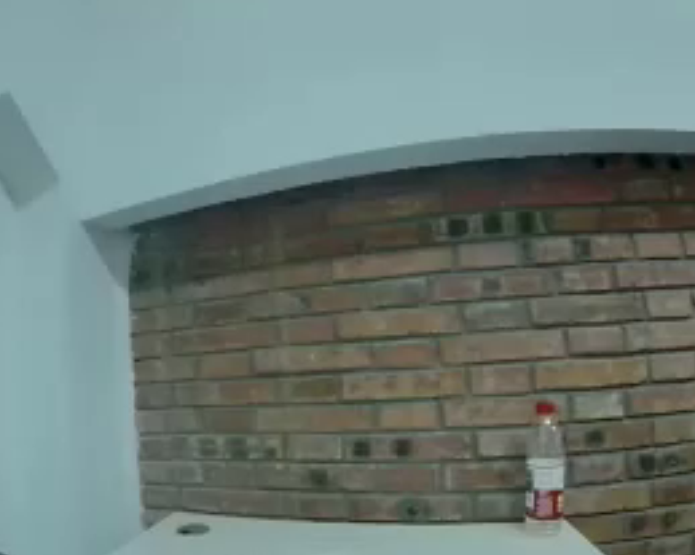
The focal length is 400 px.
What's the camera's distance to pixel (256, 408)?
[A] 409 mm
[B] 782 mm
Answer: B
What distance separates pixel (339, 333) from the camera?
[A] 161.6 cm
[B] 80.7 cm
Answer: B
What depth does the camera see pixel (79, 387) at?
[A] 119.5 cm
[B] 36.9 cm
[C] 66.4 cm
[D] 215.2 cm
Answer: C
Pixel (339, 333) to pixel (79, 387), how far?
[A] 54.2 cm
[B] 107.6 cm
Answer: A
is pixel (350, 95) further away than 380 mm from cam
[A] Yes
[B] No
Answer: A
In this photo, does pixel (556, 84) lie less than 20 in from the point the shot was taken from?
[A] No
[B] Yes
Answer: A
